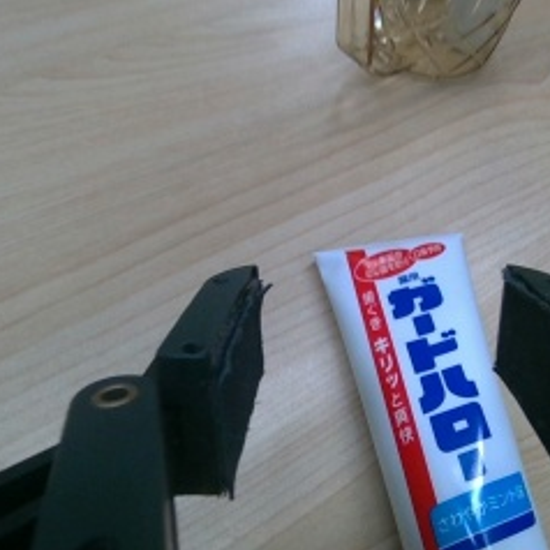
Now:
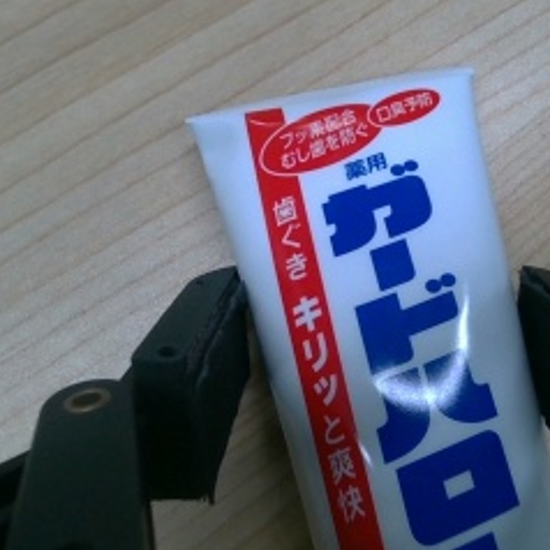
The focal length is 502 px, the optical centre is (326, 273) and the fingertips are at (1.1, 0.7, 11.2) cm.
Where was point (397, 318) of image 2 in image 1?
[427, 348]
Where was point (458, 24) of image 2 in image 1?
[454, 212]
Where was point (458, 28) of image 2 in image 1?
[454, 215]
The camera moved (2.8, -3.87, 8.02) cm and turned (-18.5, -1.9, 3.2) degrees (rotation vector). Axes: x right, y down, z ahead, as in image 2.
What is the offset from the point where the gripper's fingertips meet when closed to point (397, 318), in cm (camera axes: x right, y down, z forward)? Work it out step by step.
Match in image 1: (427, 348)
Lens distortion: small
Without the rotation = (427, 348) rotated by (18.5, 1.9, -3.2) degrees = (445, 178)
Parallax in y = 178 - 318 = -140 px
Pixels from centre = 178 - 273 = -95 px
Depth = (focal length * move down - pixels from centre * move ahead) / parallax = (502 * (-3.87) - (-95) * 8.02) / (-140) = (-1942.74 - (-761.9)) / (-140) = -1180.84 / (-140) = 8.4 cm
Right of the camera = (x - centre x) * depth / focal length = (397 - 326) * 8.4 / 502 = 1.2 cm
Down from the camera = (y - centre y) * depth / focal length = (318 - 273) * 8.4 / 502 = 0.8 cm
Offset = (right, down, depth) - fingertips = (1.2, 0.8, 8.4) - (1.1, 0.7, 11.2) = (0.1, 0.1, -2.8) cm
If I closed now, would that point be between the fingertips? maybe
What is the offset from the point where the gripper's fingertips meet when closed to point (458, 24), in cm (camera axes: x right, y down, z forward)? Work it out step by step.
Match in image 1: (454, 212)
Lens distortion: small, but the parallax is too slight for a reliable depth
Depth ≈ 11.8 cm
Right of the camera = (x - centre x) * depth / focal length = (458 - 326) * 11.8 / 502 = 3.1 cm
Down from the camera = (y - centre y) * depth / focal length = (24 - 273) * 11.8 / 502 = -5.9 cm
Offset = (right, down, depth) - fingertips = (3.1, -5.9, 11.8) - (1.1, 0.7, 11.2) = (2.0, -6.6, 0.6) cm
If I closed now, would that point be between the fingertips? no
